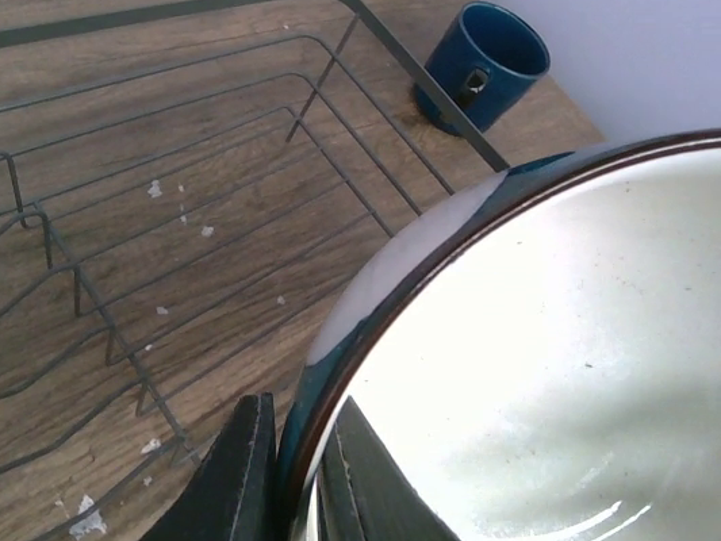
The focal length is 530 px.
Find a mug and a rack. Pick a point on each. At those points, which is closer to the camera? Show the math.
Mug: pixel (491, 39), depth: about 48.8 cm
Rack: pixel (27, 249), depth: about 30.2 cm
Comparison: 30.2 < 48.8
Closer: rack
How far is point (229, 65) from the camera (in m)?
0.44
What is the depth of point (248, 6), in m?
0.48
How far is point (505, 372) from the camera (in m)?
0.11
